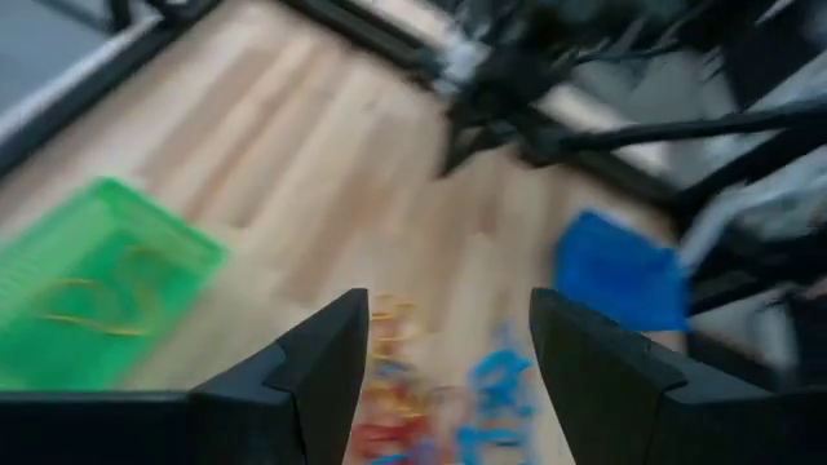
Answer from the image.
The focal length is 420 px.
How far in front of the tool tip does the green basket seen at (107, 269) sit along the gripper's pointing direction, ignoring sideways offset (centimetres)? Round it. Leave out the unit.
21
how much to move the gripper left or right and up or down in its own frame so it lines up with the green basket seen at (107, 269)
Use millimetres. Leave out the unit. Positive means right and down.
-262, 86
